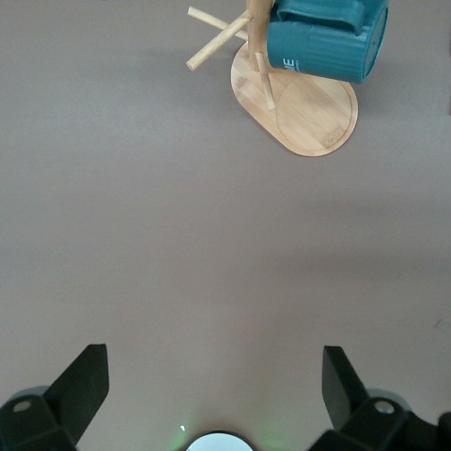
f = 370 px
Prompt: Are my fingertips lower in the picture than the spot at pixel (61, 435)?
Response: no

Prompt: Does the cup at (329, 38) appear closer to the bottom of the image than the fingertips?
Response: no

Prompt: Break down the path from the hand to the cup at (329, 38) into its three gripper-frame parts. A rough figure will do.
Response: 93 mm to the right, 219 mm up and 183 mm forward

